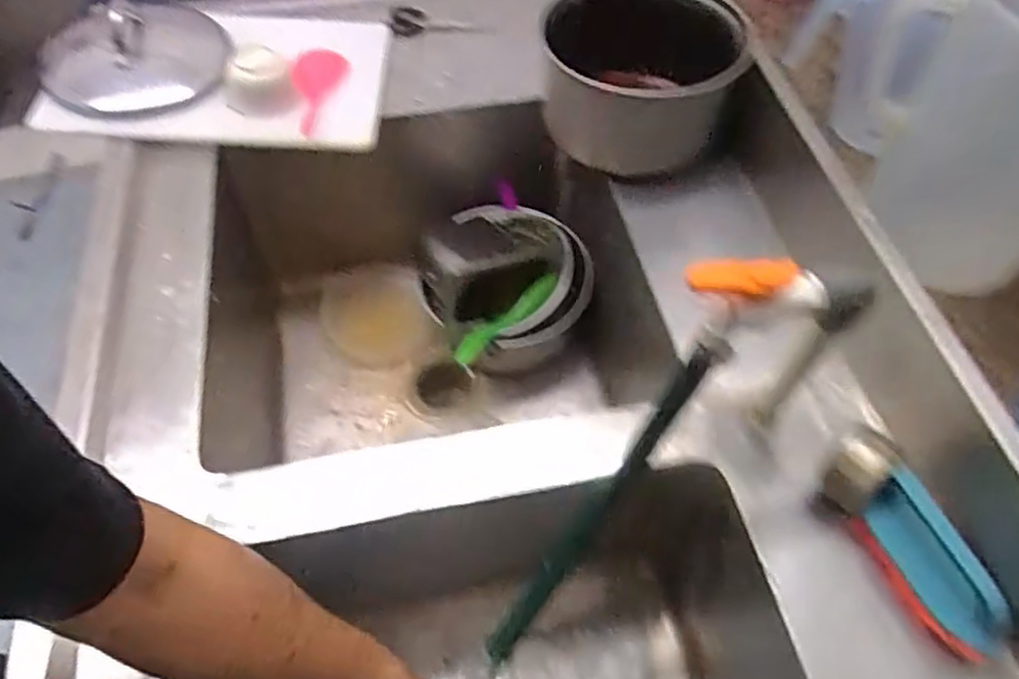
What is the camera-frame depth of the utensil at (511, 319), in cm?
90.8
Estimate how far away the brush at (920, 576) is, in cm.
53.2
